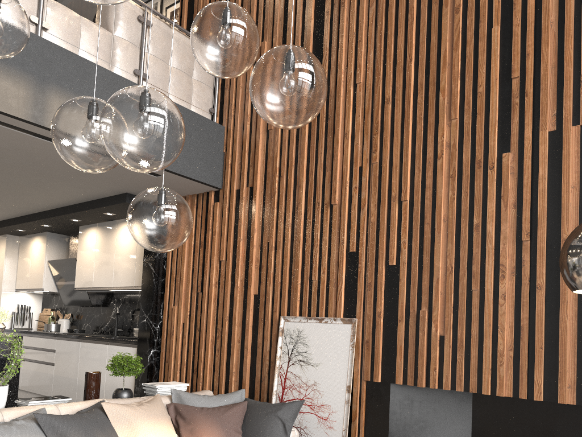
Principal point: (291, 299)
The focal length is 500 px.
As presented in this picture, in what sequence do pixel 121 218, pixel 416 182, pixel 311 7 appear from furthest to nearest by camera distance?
pixel 121 218 → pixel 311 7 → pixel 416 182

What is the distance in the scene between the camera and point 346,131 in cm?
388

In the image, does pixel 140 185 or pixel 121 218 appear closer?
pixel 140 185

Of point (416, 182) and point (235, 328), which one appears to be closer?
point (416, 182)

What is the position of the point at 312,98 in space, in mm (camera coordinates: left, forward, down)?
(-64, 1450, -586)

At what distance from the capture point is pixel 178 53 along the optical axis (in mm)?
4412

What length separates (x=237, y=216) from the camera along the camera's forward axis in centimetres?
459

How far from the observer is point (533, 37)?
307 centimetres

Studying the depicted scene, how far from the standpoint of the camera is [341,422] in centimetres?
362

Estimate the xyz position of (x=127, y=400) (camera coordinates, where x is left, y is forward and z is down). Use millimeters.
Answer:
(1140, 3472, 702)

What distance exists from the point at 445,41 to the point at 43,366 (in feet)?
19.0

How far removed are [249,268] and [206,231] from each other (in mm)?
741

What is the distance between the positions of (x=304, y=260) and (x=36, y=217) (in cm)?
401

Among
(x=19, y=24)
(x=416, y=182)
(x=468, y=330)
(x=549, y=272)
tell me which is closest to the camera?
(x=19, y=24)

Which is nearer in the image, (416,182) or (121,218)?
(416,182)

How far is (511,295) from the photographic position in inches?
120

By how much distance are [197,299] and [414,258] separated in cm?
225

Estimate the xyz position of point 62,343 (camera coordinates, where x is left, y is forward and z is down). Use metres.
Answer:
(2.82, 6.13, 0.55)

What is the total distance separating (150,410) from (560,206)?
2846mm

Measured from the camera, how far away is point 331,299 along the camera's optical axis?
3.85 meters

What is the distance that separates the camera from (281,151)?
170 inches

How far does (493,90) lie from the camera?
3.20 metres

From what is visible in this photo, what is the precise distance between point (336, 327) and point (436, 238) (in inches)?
38.8
